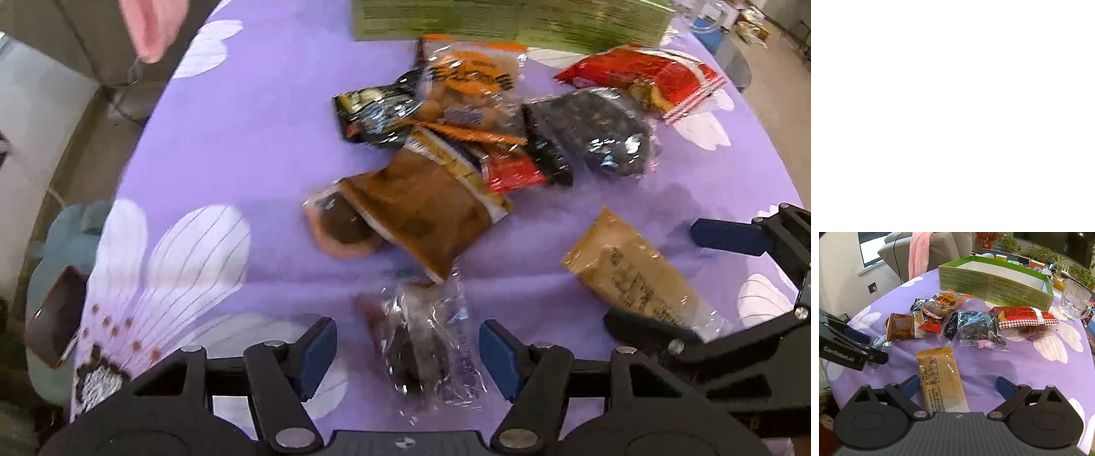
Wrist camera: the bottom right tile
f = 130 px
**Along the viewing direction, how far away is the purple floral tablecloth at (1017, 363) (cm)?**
17.1 centimetres

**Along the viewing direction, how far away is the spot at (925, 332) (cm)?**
20.4 centimetres

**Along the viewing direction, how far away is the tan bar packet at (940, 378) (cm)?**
14.3 centimetres

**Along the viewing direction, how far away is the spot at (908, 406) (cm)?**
6.1 centimetres

